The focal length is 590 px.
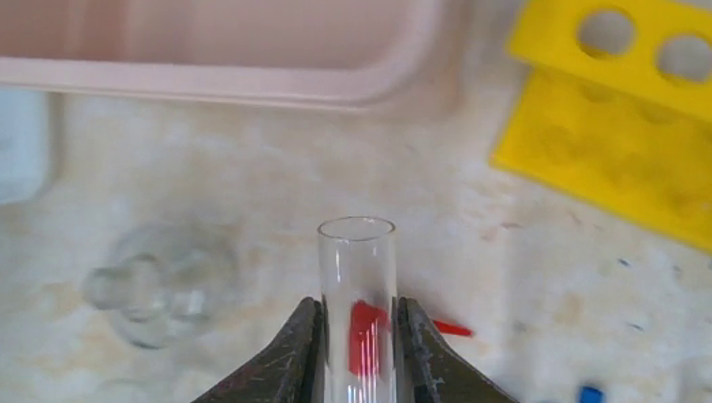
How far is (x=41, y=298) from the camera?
441 millimetres

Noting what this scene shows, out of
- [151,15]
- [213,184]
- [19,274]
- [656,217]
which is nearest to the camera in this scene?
[656,217]

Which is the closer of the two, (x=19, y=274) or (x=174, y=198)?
(x=174, y=198)

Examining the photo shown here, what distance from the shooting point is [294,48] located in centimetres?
38.0

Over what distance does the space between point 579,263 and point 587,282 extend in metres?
0.011

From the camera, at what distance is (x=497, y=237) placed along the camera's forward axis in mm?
326

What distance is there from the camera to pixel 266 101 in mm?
225

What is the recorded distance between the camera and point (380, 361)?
14.6cm

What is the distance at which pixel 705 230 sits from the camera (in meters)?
0.276

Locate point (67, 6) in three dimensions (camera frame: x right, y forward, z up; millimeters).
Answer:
(-184, 388, 124)

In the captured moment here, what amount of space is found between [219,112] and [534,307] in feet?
0.776

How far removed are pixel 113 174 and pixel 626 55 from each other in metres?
0.345

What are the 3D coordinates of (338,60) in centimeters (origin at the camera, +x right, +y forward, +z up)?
(-1.0, 36.8, 8.6)

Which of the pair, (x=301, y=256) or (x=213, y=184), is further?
(x=213, y=184)

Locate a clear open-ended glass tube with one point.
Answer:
[357,296]

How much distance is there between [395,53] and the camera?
20.1 centimetres

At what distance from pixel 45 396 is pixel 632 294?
1.333ft

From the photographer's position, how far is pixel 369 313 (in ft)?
0.472
